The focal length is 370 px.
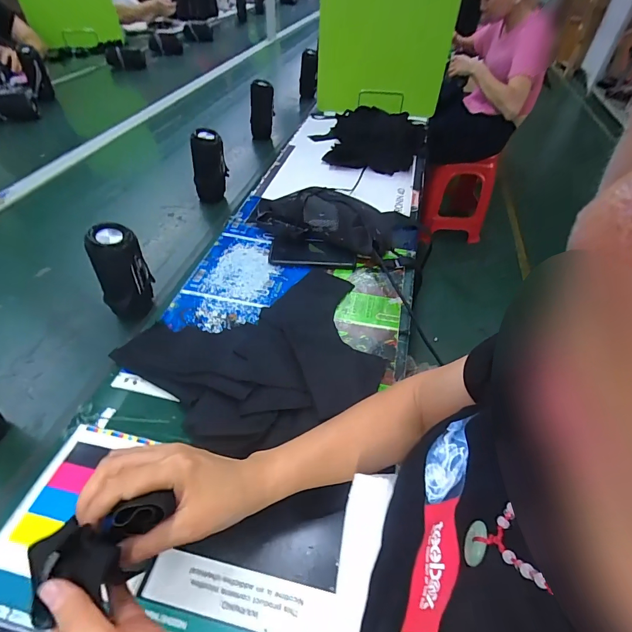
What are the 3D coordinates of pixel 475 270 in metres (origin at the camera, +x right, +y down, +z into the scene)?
(0.717, -0.204, 1.657)

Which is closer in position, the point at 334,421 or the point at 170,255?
the point at 334,421

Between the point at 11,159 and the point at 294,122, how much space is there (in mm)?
872

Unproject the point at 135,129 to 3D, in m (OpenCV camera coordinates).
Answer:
(-0.547, -0.565, 1.121)

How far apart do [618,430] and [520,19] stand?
1534 mm

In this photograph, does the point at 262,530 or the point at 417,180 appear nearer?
the point at 262,530

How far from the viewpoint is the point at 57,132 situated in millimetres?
1151

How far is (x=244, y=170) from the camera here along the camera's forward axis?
89.9cm

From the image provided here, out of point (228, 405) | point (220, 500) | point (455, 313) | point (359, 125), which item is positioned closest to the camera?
point (220, 500)

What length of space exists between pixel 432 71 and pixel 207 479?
1.277 metres

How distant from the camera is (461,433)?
0.841ft

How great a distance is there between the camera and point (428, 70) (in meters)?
1.106

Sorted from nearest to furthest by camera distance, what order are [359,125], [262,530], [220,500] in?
[220,500]
[262,530]
[359,125]

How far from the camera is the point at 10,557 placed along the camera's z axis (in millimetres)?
354

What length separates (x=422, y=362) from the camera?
4.417 ft

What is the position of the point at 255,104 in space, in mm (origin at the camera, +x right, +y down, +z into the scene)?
(-163, -569, 992)

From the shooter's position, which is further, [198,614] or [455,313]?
[455,313]

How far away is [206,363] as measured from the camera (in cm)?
48.7

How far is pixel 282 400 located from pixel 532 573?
1.055 feet

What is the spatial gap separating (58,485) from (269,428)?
0.233m

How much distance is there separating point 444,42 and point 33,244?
118.2 cm

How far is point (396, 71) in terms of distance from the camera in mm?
1055

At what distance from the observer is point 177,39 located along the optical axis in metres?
1.682
